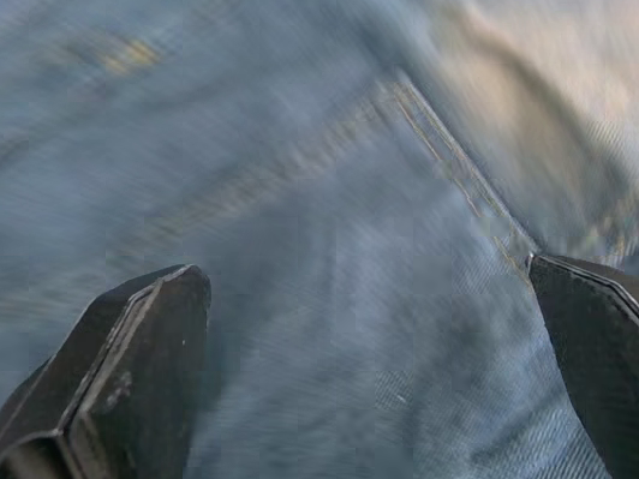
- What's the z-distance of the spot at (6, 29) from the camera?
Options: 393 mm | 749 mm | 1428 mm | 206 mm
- 206 mm
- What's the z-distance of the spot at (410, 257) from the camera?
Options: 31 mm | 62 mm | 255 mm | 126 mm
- 126 mm
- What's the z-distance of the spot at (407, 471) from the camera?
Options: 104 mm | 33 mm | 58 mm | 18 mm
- 104 mm
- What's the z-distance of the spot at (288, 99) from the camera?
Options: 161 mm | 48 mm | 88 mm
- 161 mm
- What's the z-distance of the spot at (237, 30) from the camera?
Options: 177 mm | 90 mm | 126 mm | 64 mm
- 177 mm
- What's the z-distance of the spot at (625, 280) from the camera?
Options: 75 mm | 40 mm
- 75 mm
